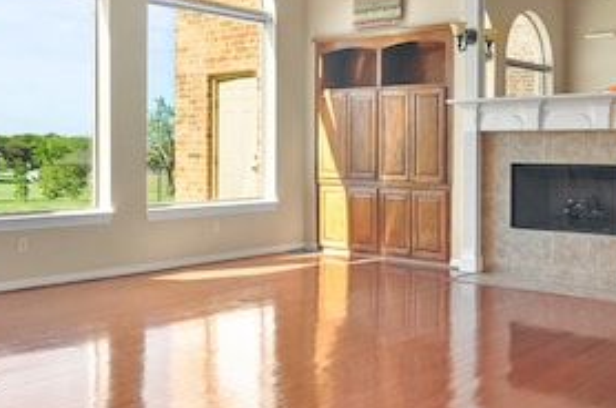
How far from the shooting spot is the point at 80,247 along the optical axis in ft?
22.1

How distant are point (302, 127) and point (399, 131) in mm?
1278

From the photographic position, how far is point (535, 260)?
7262 mm

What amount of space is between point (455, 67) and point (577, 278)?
2269 mm

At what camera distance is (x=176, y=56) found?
25.2 ft

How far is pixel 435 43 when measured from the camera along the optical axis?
8.17m

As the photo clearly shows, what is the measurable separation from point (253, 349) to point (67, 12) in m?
3.75

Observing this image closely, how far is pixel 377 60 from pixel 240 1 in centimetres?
165

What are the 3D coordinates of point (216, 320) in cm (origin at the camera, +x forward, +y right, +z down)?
(537, -65, 80)

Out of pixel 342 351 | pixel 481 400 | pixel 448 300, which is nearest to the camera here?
pixel 481 400

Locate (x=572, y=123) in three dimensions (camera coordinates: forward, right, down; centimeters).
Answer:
(685, 229, -72)

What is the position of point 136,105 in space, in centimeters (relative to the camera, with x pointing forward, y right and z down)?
(711, -163, -94)

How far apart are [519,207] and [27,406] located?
5.11 metres

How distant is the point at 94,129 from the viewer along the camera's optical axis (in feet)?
22.8

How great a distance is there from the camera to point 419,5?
789cm

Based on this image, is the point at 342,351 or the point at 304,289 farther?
the point at 304,289

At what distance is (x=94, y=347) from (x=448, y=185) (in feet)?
14.3

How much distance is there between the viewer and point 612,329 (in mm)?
5364

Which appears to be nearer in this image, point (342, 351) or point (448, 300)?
point (342, 351)

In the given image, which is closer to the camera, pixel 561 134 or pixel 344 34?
pixel 561 134

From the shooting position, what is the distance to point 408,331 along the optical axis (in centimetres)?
517

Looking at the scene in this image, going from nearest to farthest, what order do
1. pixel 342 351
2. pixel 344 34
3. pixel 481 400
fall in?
pixel 481 400
pixel 342 351
pixel 344 34

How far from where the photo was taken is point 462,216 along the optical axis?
25.0ft
